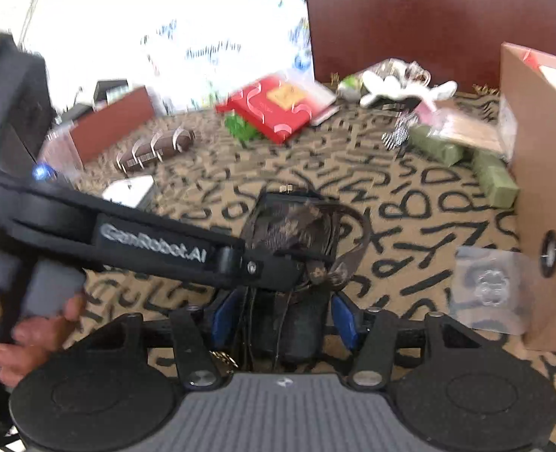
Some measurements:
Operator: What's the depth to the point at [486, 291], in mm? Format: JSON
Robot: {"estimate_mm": 133}
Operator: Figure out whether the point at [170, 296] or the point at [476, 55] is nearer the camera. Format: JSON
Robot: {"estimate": "point at [170, 296]"}
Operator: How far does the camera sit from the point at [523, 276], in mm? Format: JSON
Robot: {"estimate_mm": 126}
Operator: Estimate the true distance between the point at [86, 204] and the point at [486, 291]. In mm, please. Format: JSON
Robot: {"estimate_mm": 197}
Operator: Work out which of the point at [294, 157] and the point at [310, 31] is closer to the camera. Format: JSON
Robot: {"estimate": "point at [294, 157]"}
